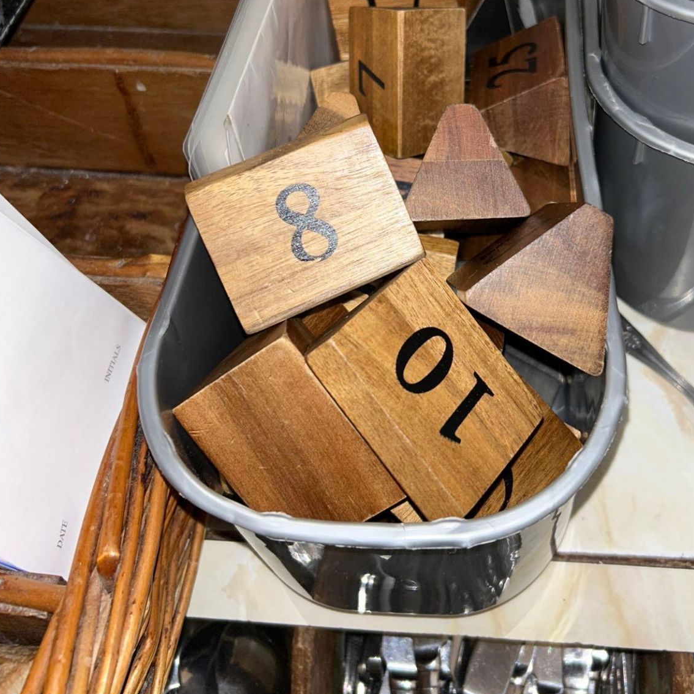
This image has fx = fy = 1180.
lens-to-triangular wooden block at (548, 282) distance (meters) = 0.416
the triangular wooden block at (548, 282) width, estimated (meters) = 0.053
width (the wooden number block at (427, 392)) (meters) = 0.053
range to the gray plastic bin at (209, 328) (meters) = 0.451
